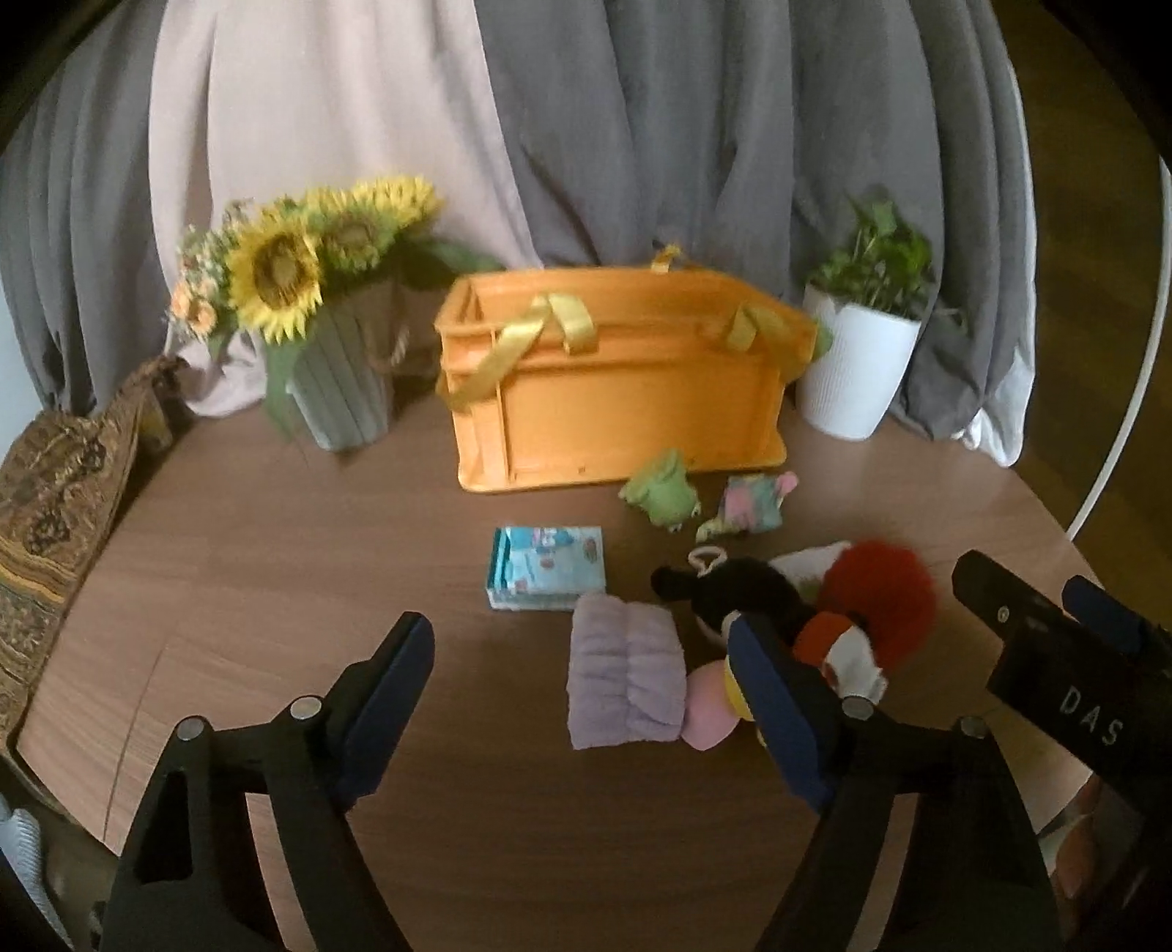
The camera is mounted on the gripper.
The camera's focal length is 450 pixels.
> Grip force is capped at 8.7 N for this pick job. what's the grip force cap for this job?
8.7 N
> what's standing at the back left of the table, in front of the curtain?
It's a bucket-style pot holding sunflowers and other flowers.
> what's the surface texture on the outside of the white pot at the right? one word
Ribbed
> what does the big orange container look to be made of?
Hard plastic
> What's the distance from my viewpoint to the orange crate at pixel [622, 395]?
Around 32.9 centimetres
